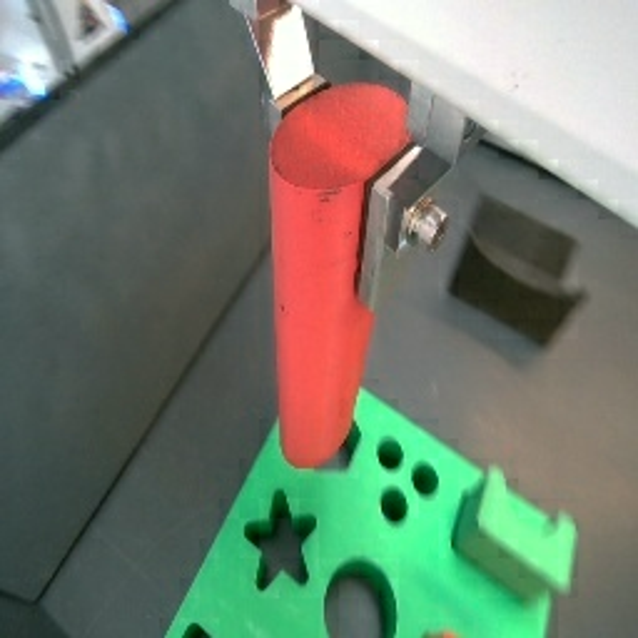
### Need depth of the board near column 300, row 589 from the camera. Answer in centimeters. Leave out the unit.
28.3

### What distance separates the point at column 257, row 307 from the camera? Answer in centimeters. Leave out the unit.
45.0

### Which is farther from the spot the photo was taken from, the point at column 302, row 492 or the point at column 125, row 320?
point at column 125, row 320

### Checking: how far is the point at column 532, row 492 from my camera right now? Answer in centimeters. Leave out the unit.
36.6

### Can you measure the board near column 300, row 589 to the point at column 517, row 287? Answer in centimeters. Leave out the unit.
31.0

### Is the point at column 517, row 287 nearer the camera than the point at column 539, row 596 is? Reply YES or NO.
NO.

